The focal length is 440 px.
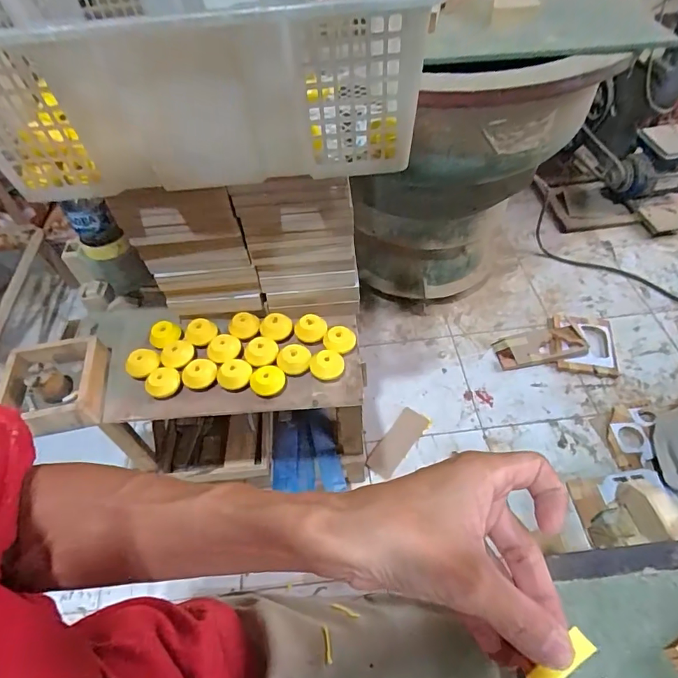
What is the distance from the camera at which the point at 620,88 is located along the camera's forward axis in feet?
4.63

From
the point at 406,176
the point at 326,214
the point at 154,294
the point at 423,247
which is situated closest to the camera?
the point at 326,214

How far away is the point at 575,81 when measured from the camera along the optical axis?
0.74 meters

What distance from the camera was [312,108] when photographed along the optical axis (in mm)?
429

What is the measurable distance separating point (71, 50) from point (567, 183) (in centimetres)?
172.3

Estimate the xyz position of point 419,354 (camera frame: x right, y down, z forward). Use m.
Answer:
(0.228, 0.043, 1.263)

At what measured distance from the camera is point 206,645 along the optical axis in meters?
0.37

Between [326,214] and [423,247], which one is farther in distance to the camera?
[423,247]

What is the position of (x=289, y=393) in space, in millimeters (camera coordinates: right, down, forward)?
(-71, 77, 634)

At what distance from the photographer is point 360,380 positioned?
64.2cm

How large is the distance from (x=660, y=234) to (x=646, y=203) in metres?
0.12

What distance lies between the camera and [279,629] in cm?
39.9

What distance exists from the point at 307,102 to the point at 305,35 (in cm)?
6.6

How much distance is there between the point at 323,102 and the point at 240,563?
0.39 m

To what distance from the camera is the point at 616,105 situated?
1461mm

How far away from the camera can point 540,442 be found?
106.5 centimetres

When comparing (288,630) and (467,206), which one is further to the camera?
(467,206)

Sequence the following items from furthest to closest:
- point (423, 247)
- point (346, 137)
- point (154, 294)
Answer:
point (423, 247) > point (154, 294) > point (346, 137)

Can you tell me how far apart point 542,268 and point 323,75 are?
1.23 meters

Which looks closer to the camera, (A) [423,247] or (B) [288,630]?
(B) [288,630]

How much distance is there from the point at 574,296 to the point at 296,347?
1.04 m

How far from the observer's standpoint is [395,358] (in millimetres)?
1259

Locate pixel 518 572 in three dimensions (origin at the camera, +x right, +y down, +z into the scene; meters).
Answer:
(0.090, 0.118, 0.224)
